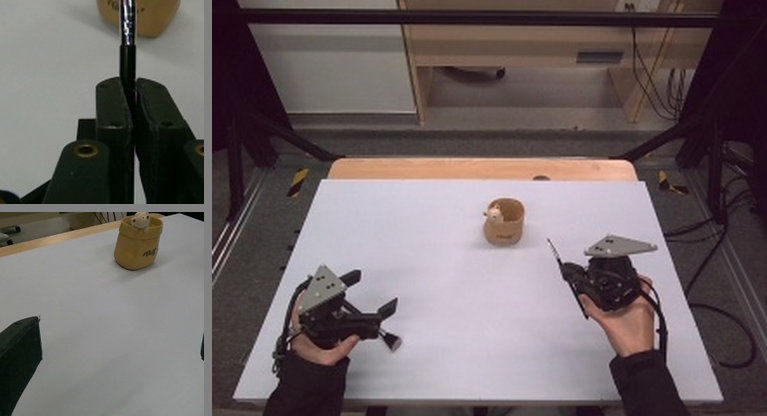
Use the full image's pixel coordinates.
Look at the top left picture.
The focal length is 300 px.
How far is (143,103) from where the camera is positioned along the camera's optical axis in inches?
3.61

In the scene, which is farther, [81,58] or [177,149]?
[81,58]

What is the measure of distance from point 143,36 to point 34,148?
149mm

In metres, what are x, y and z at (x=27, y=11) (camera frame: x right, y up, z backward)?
(-0.083, 0.101, -0.327)

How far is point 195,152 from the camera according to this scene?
0.235 ft

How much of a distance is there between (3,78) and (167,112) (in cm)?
22.7

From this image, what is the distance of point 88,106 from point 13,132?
67 mm

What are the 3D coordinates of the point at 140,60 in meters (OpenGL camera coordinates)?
(0.037, 0.040, -0.283)

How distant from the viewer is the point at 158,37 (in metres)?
0.298

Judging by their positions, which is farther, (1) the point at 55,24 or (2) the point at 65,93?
(1) the point at 55,24

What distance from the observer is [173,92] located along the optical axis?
0.264m

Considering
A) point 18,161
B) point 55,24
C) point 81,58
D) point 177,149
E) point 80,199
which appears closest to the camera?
point 80,199

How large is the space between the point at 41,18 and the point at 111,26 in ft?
0.254

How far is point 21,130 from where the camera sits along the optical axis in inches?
9.87

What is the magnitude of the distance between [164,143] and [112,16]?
0.770 feet

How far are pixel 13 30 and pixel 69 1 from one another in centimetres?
7.2

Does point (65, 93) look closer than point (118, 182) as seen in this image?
No

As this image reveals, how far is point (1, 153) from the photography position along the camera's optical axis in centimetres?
24.1

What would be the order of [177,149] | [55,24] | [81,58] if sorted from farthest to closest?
[55,24]
[81,58]
[177,149]

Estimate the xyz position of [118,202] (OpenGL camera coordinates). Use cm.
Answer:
(0.4, -2.7, -8.2)

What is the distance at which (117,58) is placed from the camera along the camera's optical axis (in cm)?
28.7

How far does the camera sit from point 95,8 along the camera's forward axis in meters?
0.324

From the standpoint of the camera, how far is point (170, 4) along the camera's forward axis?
0.880 ft
